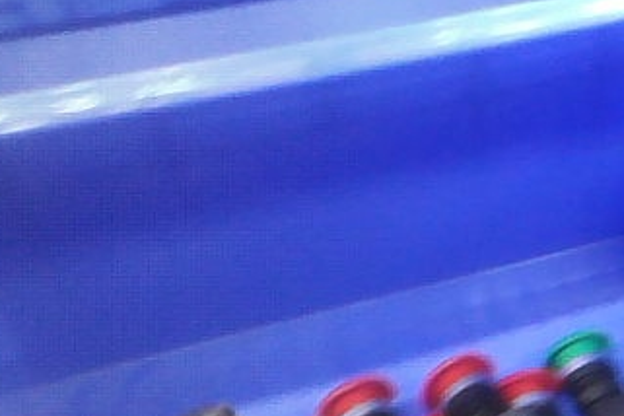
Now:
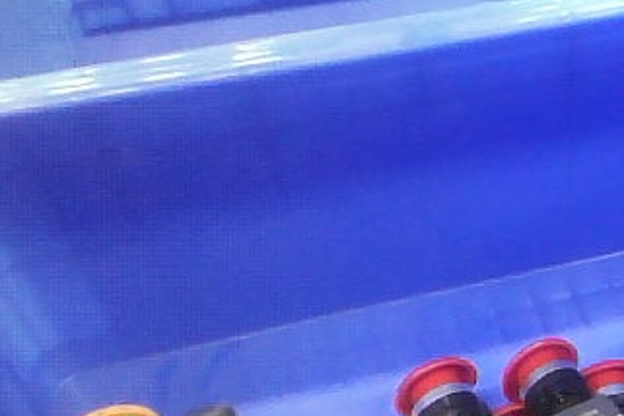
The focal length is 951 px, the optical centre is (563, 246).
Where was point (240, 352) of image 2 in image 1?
[157, 373]
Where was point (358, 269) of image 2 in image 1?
[275, 286]
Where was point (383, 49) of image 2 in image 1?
[292, 77]
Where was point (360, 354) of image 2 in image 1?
[279, 370]
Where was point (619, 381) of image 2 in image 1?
[535, 390]
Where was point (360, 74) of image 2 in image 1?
[269, 102]
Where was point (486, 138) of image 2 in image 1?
[399, 158]
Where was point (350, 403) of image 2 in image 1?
out of view
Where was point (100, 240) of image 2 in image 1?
[7, 271]
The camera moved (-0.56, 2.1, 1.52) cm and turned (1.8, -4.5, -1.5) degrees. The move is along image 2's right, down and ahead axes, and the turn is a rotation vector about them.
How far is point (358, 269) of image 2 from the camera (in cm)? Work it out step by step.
Match in image 1: (275, 286)
Lens distortion: small
Without the rotation = (275, 286) rotated by (-1.8, 4.5, 1.5) degrees = (353, 308)
Shift in y = 308 − 269 = 39 px
Pixels from centre = 308 − 246 = 62 px
Depth = (focal length × move down − pixels from centre × move ahead) ÷ shift = (951 × 2.1 − 62 × 1.52) ÷ 39 = (1997.1 − 94.24) ÷ 39 = 1902.86 ÷ 39 = 48.8 cm
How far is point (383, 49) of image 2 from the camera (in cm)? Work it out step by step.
Match in image 1: (292, 77)
Lens distortion: small
Without the rotation = (292, 77) rotated by (-1.8, 4.5, 1.5) degrees = (376, 105)
Shift in y = 105 − 49 = 56 px
Pixels from centre = 105 − 246 = -141 px
Depth = (focal length × move down − pixels from centre × move ahead) ÷ shift = (951 × 2.1 − (-141) × 1.52) ÷ 56 = (1997.1 − (-214.32)) ÷ 56 = 2211.42 ÷ 56 = 39.5 cm
